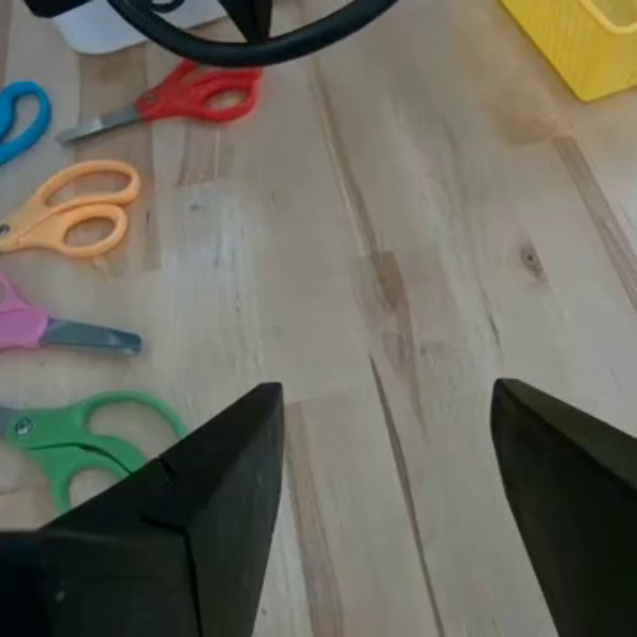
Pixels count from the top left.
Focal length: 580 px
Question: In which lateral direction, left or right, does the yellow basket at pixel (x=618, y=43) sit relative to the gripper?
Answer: Right for the yellow basket at pixel (x=618, y=43).

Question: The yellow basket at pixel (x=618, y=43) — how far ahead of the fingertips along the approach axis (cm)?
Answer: 19.9 cm from the fingertips.

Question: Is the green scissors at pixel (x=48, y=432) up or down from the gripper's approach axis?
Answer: The gripper should go down.

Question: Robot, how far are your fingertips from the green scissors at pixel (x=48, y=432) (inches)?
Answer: approx 7.4 in

